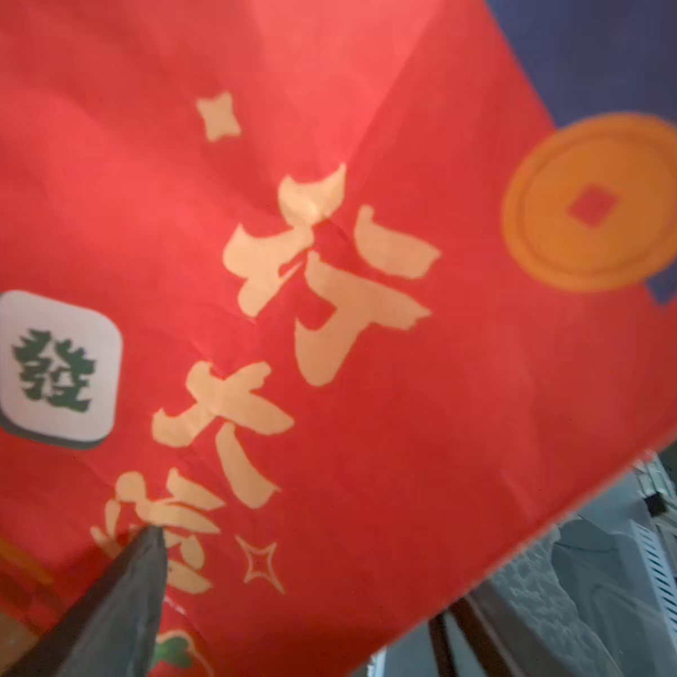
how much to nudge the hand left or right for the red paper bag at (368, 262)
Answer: right: 0.013 m
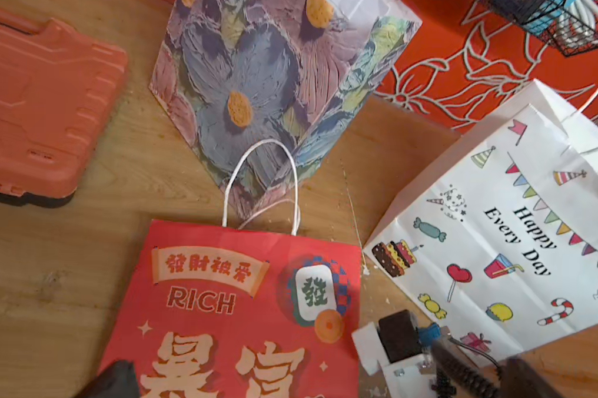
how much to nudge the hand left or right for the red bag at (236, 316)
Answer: left: 0.068 m
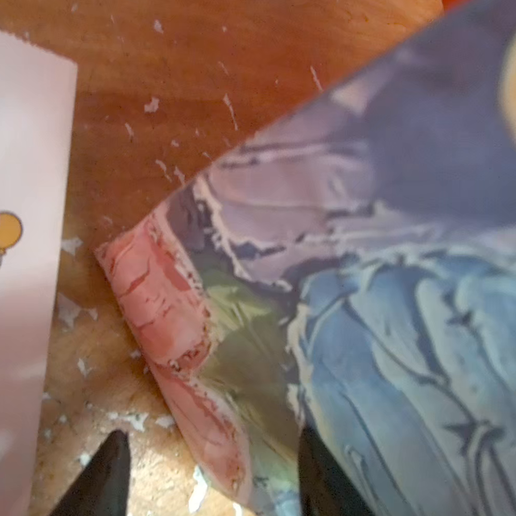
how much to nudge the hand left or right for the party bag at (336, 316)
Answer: right: 0.027 m
